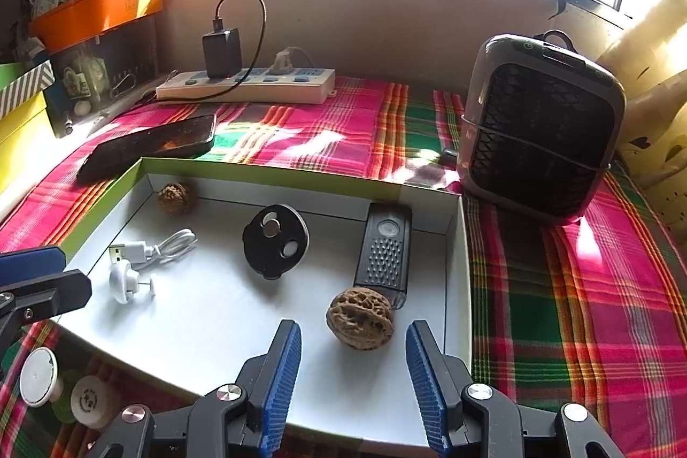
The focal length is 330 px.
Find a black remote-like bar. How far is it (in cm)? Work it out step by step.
Pixel: (385, 251)
Endpoints: (360, 253), (408, 259)
Apparent size = sqrt((408 - 360)^2 + (259 - 253)^2) = 48 px
Physical size: about 2.6 cm
Depth = focal length * physical size / apparent size = 330 * 2.6 / 48 = 17.9 cm
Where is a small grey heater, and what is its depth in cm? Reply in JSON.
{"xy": [540, 129], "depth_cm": 18.6}
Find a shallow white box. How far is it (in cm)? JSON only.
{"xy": [225, 316], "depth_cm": 16.9}
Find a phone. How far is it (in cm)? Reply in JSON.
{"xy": [147, 144], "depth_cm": 28.3}
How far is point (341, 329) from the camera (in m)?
0.144
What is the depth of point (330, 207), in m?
0.219
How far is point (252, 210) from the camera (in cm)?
22.7
